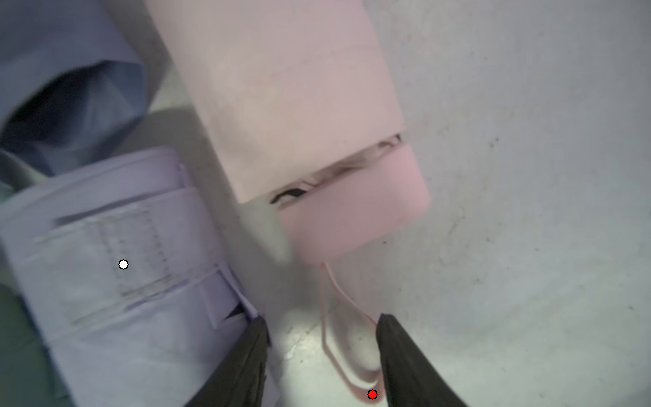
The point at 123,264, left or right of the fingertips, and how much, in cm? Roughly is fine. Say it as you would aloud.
seven centimetres left
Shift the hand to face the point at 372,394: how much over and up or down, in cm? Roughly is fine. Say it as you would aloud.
two centimetres right / four centimetres down
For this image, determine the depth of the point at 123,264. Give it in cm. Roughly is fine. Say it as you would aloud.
eight centimetres
